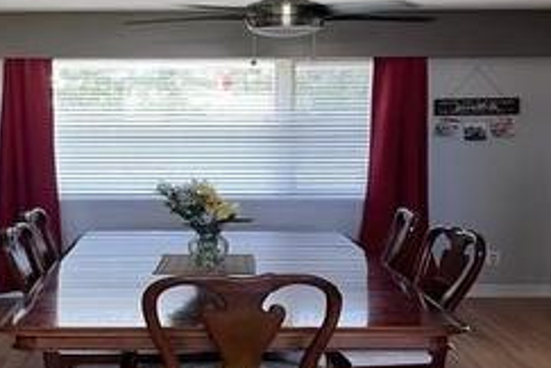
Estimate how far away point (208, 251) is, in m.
3.537
